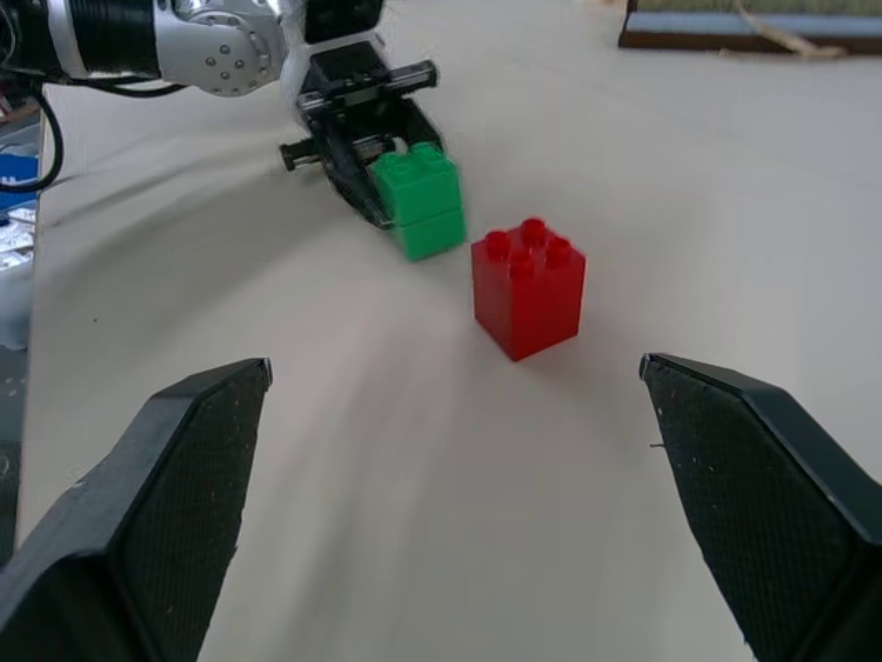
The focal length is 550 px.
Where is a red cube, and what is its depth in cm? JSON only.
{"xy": [527, 288], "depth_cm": 18.7}
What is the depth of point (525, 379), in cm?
20.1
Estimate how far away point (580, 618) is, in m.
0.135
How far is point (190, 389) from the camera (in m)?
0.078
